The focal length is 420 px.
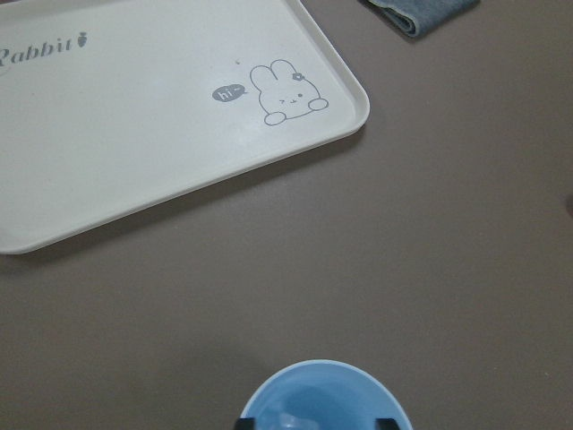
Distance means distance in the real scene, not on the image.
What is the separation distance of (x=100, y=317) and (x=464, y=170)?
0.964ft

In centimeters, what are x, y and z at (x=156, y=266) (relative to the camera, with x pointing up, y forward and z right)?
(-3.2, 27.5, -8.6)

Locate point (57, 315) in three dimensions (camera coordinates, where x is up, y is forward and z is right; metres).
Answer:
(-0.060, 0.253, -0.140)

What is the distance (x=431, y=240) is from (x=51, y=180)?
10.90 inches

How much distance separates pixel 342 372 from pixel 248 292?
10.4 cm

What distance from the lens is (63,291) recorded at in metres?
0.260

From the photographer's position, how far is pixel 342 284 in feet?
0.939

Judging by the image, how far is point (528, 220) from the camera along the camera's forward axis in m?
0.331

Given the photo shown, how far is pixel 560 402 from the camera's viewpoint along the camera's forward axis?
0.270 meters

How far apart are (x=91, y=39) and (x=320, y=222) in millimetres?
249

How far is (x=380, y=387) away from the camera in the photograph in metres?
0.178

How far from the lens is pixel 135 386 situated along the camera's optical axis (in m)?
0.242

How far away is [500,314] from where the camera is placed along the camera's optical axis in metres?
0.292

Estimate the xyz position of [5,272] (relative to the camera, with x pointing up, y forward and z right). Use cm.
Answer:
(-3.5, 26.0, -17.6)

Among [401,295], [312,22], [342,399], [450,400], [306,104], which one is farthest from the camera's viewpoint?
[312,22]

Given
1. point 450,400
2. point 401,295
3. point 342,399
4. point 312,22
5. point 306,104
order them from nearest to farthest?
point 342,399
point 450,400
point 401,295
point 306,104
point 312,22

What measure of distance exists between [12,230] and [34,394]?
0.346ft

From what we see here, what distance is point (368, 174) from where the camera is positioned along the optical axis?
1.085 ft

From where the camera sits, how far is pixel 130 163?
0.305 metres

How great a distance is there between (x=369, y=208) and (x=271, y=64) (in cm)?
15.7

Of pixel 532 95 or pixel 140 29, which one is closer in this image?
pixel 140 29

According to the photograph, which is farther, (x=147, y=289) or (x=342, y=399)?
(x=147, y=289)

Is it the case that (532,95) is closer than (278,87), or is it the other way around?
(278,87)
